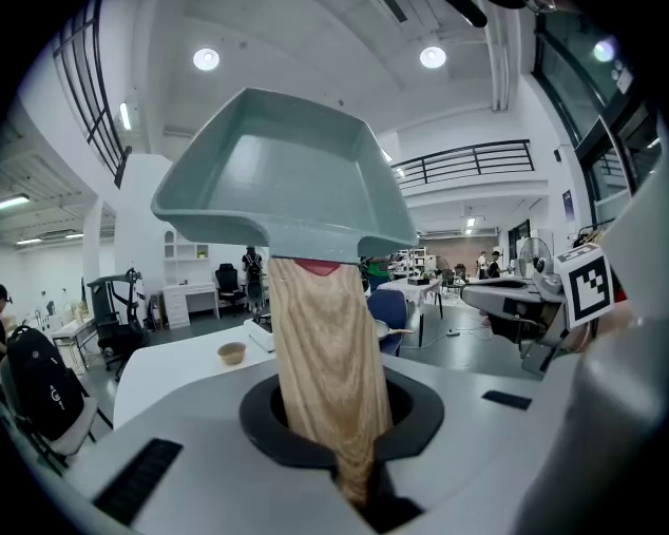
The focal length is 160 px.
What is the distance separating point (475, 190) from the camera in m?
2.473

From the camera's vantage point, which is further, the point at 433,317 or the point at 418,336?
the point at 433,317

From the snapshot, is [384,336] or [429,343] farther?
[429,343]

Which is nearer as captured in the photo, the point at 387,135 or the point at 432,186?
the point at 432,186

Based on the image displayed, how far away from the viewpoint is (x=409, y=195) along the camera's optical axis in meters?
3.295

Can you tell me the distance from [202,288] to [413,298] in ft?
11.896

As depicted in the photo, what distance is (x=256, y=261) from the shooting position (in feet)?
10.278

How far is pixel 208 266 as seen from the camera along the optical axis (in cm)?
295.7

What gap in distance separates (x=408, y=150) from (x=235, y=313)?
5967 millimetres

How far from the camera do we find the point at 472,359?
1.268 meters

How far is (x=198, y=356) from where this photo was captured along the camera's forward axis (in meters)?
0.502

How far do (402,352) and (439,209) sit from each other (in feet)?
11.700

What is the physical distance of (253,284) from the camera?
3103 millimetres

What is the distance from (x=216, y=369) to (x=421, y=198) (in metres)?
4.144

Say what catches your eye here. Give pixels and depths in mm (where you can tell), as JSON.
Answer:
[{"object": "handle", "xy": [329, 357]}, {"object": "pan", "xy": [281, 177]}, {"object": "small bowl", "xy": [232, 351], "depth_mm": 521}]

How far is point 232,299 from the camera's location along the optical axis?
304.3 centimetres

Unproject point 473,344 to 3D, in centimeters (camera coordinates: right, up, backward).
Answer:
(174.8, -96.7, -151.3)

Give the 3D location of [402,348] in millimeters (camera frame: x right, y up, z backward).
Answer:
(812, -970, -1696)
